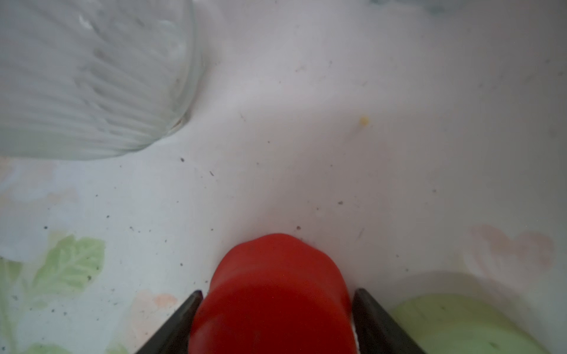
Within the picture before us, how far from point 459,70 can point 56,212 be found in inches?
8.56

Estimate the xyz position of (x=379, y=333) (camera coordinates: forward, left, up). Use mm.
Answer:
(71, -36, -50)

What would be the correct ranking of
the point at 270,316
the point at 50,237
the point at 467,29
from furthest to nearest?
the point at 50,237 → the point at 467,29 → the point at 270,316

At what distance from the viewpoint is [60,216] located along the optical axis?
0.114 metres

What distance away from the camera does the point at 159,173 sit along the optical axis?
0.345ft

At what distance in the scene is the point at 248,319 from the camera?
0.211 ft

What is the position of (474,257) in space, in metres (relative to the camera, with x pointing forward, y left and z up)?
(0.092, -0.091, -0.031)

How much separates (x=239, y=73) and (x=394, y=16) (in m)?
0.073

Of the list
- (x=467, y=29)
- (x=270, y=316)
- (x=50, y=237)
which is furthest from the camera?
(x=50, y=237)

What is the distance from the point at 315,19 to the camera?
91 mm

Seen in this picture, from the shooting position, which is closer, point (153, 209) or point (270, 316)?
point (270, 316)

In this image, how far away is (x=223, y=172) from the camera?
0.102 meters

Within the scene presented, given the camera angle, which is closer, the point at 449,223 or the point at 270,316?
the point at 270,316

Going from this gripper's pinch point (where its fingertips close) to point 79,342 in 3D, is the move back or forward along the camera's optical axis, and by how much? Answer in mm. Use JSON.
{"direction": "forward", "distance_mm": 25}

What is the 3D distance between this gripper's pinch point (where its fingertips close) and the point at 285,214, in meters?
0.037

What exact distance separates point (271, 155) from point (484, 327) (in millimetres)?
113

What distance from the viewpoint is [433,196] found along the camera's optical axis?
0.302 ft

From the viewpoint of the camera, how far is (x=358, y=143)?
9.4cm

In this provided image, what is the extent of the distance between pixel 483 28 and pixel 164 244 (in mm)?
177

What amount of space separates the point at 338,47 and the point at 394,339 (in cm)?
11.0

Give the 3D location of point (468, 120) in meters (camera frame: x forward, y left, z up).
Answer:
(0.088, -0.084, 0.027)

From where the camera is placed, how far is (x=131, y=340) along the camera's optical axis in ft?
0.382

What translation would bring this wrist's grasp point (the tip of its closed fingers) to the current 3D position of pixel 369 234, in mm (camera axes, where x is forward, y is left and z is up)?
(1, -44, 28)

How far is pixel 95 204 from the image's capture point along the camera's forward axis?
0.111m

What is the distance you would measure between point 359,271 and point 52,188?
17.4 cm

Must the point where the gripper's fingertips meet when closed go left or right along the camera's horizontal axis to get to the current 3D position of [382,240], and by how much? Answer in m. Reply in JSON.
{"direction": "right", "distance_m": 0.050}

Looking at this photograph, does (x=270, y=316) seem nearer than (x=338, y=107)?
Yes
